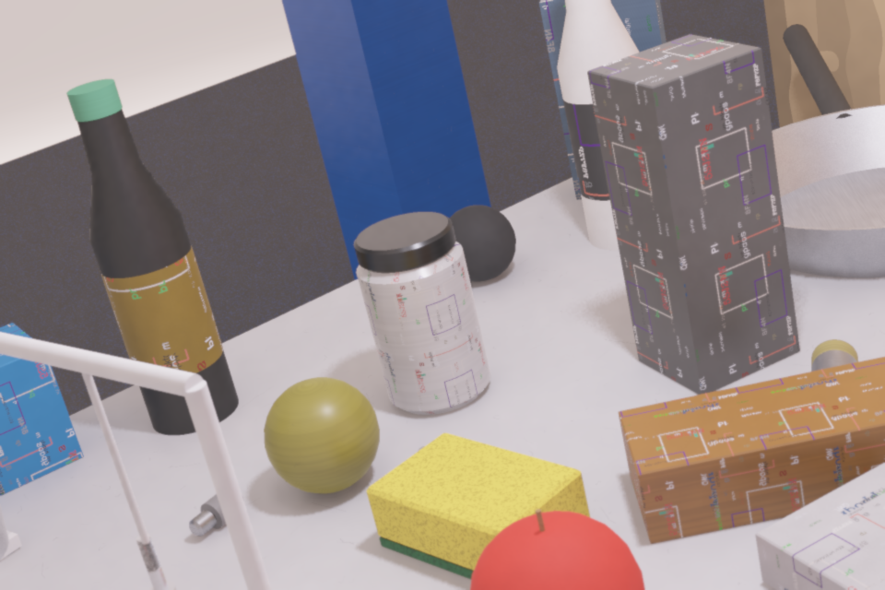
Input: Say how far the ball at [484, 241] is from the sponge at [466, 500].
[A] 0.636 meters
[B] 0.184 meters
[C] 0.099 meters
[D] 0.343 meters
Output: [D] 0.343 meters
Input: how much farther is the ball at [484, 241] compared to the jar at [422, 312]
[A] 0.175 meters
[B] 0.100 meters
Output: [A] 0.175 meters
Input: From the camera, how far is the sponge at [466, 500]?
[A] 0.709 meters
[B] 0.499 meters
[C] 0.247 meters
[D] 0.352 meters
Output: [A] 0.709 meters
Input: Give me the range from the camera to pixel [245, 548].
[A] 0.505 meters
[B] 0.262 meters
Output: [A] 0.505 meters
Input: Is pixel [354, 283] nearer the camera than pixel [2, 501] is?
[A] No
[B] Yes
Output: [A] No
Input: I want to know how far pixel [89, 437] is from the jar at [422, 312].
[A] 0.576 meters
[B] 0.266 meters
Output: [B] 0.266 meters
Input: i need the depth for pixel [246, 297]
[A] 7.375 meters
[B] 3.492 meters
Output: [B] 3.492 meters
